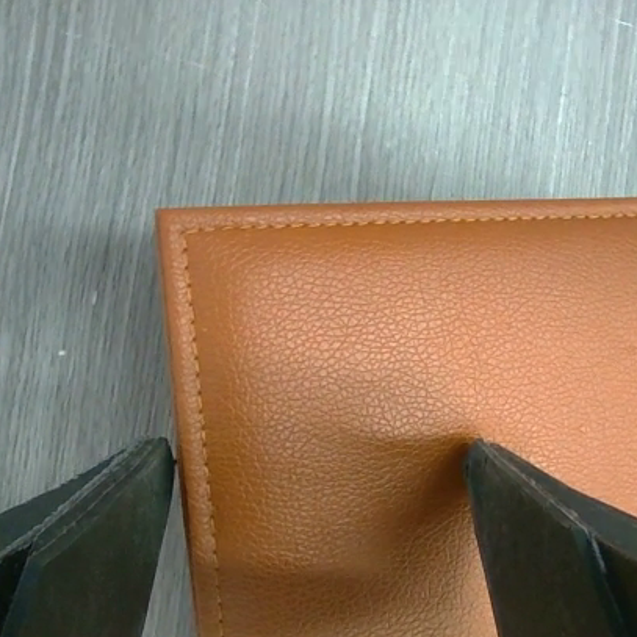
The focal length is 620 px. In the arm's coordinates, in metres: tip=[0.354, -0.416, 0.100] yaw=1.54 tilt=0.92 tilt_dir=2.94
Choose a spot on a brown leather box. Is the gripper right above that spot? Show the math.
Brown leather box: at (352, 341)
Where the gripper would land: (317, 451)
Gap right in the image ≈ 0.006 m
Gap up in the image ≈ 0.026 m
Image right, in the arm's axes = (cos(yaw), sin(yaw)) = (cos(1.54), sin(1.54)) = (0.031, 1.000)
Image up, in the arm's axes = (-sin(yaw), cos(yaw)) = (-1.000, 0.031)
Move = gap right × image right + gap up × image up = 0.006 × (0.031, 1.000) + 0.026 × (-1.000, 0.031) = (-0.026, 0.007) m
New position = tip + move = (0.354, -0.416) + (-0.026, 0.007) = (0.328, -0.409) m
Length of the move = √((-0.026)² + 0.007²) = 0.027 m
Lined up (within 0.02 m)? 0.027 ≥ 0.02, so no
